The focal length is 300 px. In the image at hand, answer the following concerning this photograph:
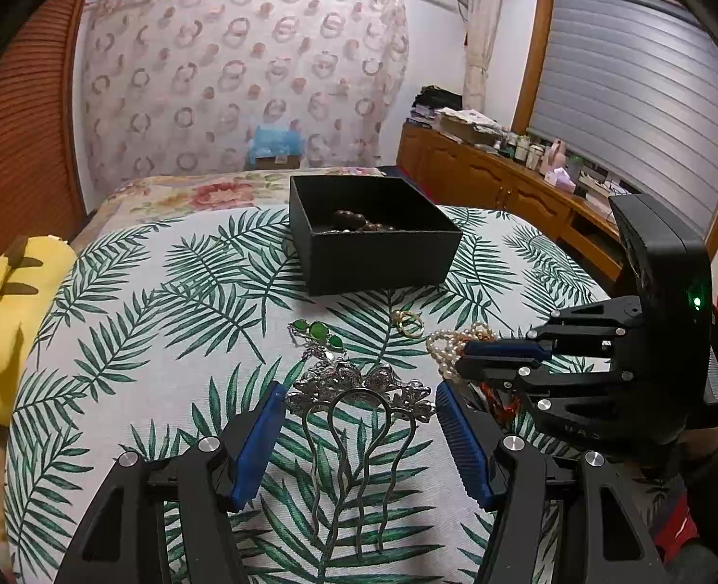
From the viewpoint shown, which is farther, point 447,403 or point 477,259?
point 477,259

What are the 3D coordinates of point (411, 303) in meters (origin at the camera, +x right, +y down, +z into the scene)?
(0.043, 0.010, 0.241)

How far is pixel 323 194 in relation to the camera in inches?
11.74

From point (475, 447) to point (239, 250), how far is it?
0.256m

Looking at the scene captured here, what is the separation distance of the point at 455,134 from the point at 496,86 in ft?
2.063

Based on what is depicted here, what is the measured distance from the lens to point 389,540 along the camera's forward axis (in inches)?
4.09

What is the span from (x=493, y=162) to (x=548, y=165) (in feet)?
1.063

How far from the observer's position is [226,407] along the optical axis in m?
0.148

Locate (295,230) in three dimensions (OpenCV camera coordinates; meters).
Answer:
(-0.058, -0.057, 0.264)

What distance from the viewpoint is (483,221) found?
1.347 ft

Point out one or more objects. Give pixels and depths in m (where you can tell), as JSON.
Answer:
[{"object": "floral bedspread", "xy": [194, 195], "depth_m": 1.013}, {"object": "leaf-print cloth", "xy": [137, 330], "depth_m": 0.175}, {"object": "yellow cushion", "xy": [12, 291]}, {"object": "blue bag", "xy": [274, 142], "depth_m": 1.766}, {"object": "grey shutter", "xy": [641, 94]}, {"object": "curtain", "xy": [247, 75], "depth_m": 1.446}]

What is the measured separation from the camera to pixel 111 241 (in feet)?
0.836

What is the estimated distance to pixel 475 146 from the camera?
5.030 feet

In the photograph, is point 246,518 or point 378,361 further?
point 378,361

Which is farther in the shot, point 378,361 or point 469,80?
point 469,80

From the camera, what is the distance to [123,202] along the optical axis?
2.808 feet

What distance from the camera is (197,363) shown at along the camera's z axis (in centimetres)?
16.6

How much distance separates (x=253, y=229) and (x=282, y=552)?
0.940 feet
